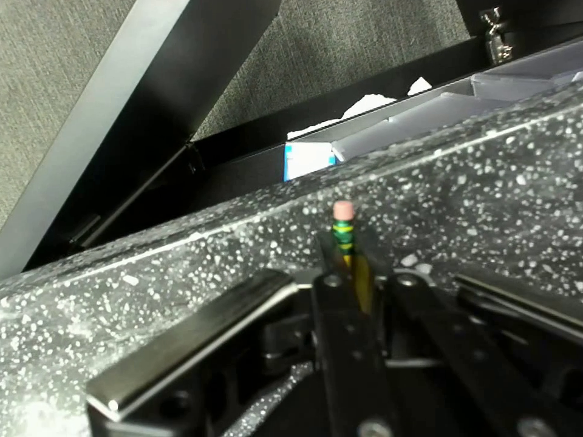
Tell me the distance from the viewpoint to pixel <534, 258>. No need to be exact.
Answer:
0.18 meters
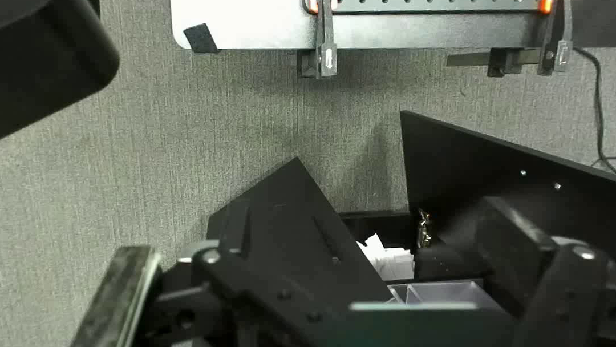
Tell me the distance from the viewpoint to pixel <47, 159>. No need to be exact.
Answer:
1.16 meters
